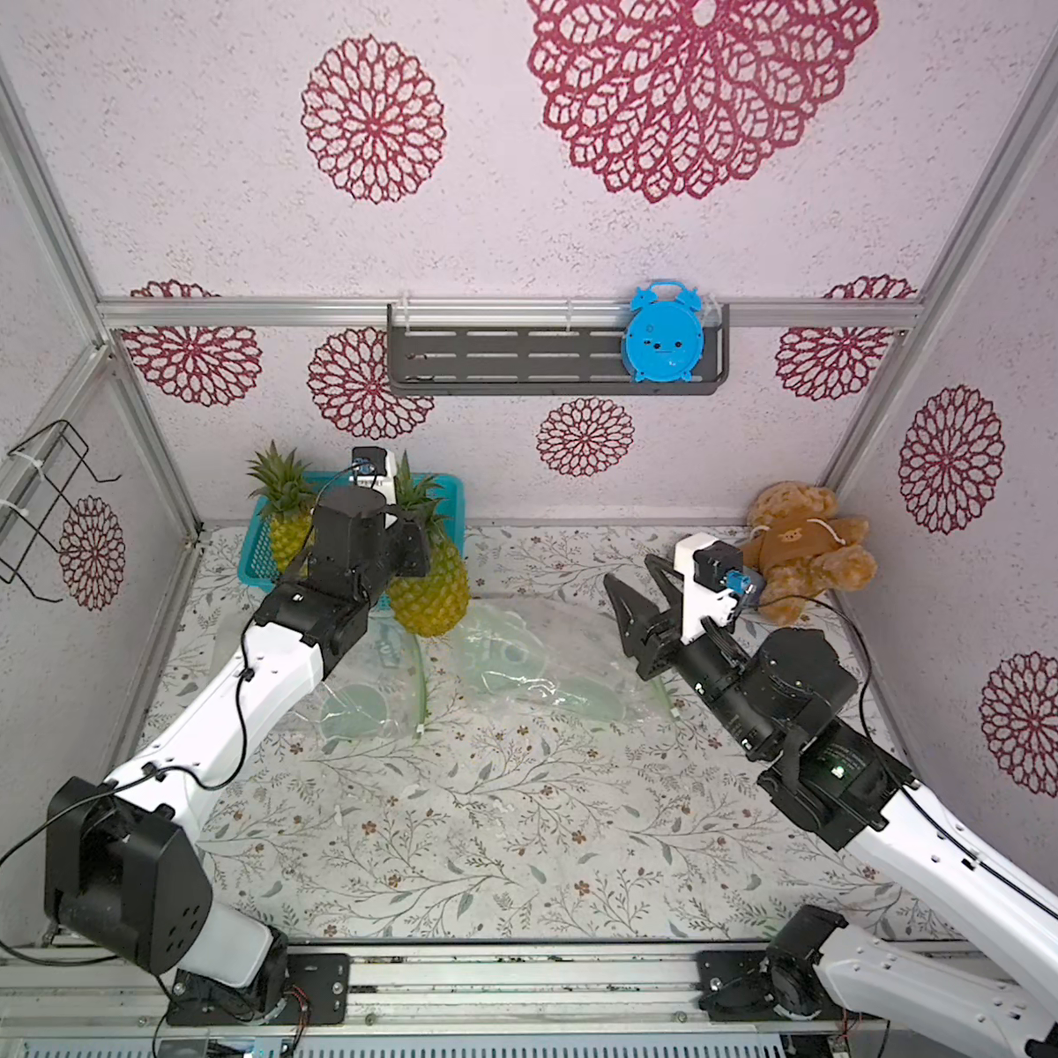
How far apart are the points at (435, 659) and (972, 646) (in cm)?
76.0
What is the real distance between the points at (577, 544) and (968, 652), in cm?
60.3
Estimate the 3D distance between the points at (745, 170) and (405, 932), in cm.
103.3
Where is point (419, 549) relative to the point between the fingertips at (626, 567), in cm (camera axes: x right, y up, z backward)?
-21.0, 2.1, -6.3
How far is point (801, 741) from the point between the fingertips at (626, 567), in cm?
22.7
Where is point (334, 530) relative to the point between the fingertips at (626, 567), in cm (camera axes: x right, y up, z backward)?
-27.4, 3.1, 7.1
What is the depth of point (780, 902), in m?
0.82
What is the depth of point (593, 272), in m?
0.92
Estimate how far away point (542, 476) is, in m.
1.21
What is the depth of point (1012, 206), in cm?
82.0
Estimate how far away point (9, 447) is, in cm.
79.5
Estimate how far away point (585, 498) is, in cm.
125.9
